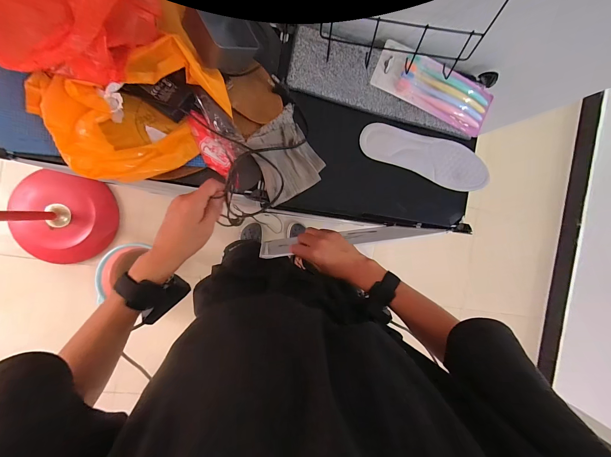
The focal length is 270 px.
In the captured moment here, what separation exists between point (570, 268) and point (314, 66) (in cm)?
230.7

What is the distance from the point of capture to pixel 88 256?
4.081 ft

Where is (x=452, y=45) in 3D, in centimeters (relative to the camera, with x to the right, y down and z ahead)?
(26.8, -33.5, 49.5)

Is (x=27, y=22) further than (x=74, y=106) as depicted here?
No

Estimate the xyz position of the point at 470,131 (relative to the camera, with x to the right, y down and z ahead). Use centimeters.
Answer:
(32.7, -19.2, 53.7)

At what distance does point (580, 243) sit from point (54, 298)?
10.524ft

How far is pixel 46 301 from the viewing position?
144.0 cm

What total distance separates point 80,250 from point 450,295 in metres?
2.041

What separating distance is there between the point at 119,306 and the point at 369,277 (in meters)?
0.351

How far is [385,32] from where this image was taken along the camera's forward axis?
1.627 feet

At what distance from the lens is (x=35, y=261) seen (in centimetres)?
137.9

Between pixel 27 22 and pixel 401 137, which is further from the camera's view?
pixel 401 137

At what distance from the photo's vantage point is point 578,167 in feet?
6.312

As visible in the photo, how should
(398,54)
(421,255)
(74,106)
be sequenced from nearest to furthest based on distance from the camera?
(74,106)
(398,54)
(421,255)

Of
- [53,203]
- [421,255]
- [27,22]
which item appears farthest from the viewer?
[421,255]

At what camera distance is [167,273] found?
0.347 m

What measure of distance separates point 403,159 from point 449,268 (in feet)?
4.856

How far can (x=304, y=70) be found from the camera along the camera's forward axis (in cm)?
47.3

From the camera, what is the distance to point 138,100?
441 mm

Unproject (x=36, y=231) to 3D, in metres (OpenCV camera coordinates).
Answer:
(-1.169, 0.015, 1.177)

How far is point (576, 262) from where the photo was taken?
1817 mm

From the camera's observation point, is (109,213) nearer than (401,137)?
No

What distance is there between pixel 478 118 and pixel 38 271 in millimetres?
1964
